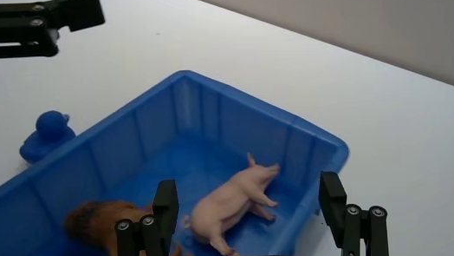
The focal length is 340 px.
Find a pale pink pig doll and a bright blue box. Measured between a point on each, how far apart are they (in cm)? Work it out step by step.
Pale pink pig doll: at (219, 211), depth ≈ 26.3 cm
Bright blue box: at (189, 132), depth ≈ 36.2 cm
Gap in the image plane ≈ 6.3 cm
Depth gap = 36.2 - 26.3 = 9.9 cm
Distance = √(gap in the image plane² + depth gap²) = √(6.3² + 9.9²) = 11.7 cm
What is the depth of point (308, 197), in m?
0.228
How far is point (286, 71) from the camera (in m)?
0.465
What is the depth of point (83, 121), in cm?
38.0
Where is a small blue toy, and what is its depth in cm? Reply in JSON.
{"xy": [52, 133], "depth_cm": 32.3}
